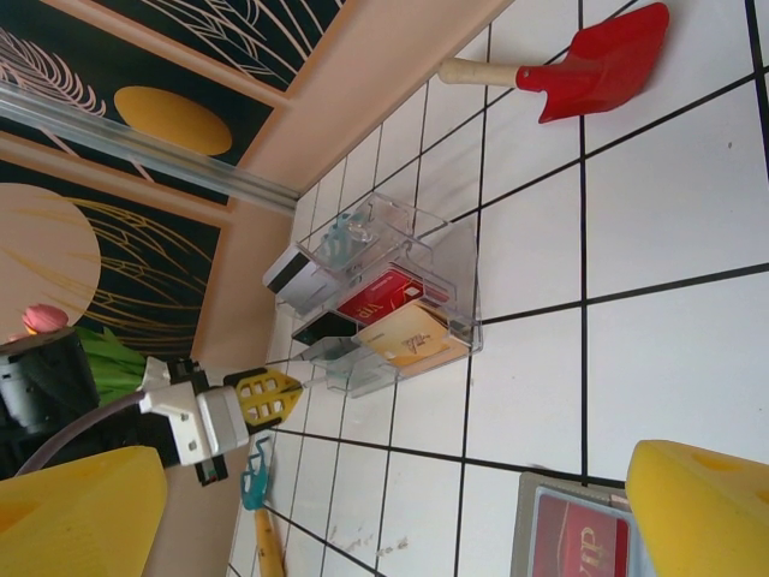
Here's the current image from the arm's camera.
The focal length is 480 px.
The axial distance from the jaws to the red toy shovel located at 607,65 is 26.9 centimeters.
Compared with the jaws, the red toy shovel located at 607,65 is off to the right.
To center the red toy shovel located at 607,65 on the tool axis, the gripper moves 14.1 centimeters to the right and 6.9 centimeters up.
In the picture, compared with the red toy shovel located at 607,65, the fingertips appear lower.
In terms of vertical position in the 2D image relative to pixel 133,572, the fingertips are further up.
